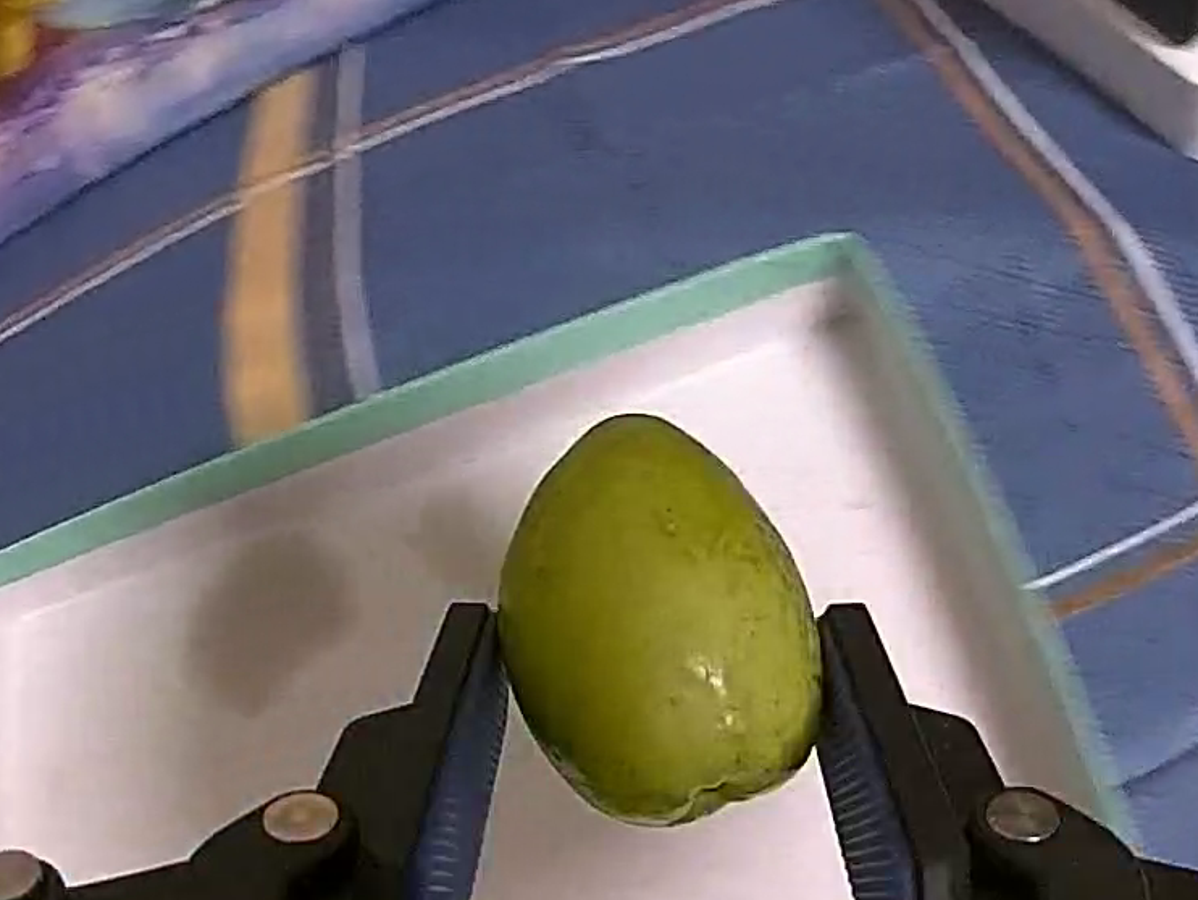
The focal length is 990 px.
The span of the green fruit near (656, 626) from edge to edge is 3.6 cm.
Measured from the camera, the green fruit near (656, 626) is 10.4 cm away.
